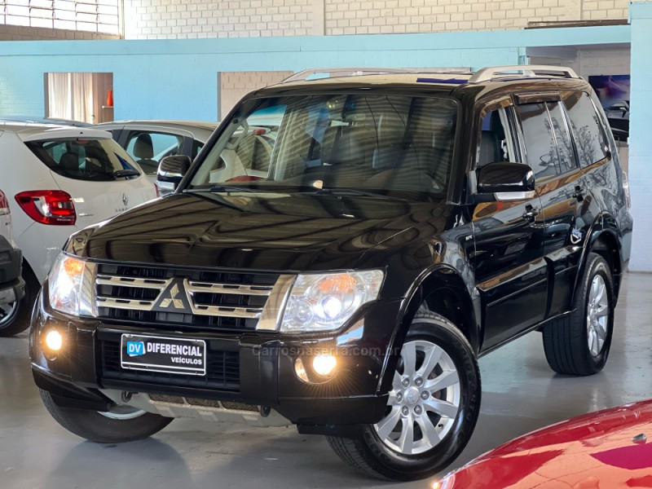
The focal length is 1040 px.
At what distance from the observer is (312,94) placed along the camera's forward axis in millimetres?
5172

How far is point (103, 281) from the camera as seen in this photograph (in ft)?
13.5

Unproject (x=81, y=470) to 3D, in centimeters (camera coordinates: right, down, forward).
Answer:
(-104, 96, 444)

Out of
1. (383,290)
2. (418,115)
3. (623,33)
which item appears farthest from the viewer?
(623,33)

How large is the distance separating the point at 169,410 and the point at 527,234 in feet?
6.51

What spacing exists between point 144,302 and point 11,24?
692 inches

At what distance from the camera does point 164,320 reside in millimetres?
3977

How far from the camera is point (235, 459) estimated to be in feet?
15.0

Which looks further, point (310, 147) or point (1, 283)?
point (1, 283)

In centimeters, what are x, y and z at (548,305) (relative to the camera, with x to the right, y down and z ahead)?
(114, 31, 536)

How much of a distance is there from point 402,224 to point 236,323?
0.83 metres

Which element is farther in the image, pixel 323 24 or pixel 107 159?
pixel 323 24

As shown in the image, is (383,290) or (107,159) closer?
(383,290)

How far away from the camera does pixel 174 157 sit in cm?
522

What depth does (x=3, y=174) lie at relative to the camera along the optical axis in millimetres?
6930

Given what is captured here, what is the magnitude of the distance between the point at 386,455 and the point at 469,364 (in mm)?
535

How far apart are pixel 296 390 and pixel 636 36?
785 centimetres

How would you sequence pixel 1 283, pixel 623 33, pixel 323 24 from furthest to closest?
1. pixel 323 24
2. pixel 623 33
3. pixel 1 283

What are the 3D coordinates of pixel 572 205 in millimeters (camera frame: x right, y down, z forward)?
(1320, -207, 5578)

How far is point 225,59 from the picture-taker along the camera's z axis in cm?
1658

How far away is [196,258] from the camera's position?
13.0ft

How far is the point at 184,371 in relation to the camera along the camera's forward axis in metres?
3.92

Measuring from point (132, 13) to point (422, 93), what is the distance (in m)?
18.4
